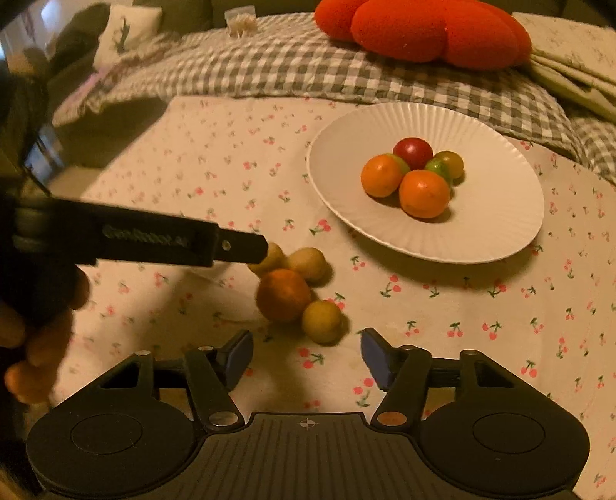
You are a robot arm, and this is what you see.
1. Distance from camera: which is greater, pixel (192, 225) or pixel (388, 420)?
pixel (192, 225)
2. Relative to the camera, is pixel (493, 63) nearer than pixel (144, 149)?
Yep
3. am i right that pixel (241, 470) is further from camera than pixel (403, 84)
Nope
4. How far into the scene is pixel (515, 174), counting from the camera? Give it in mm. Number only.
209
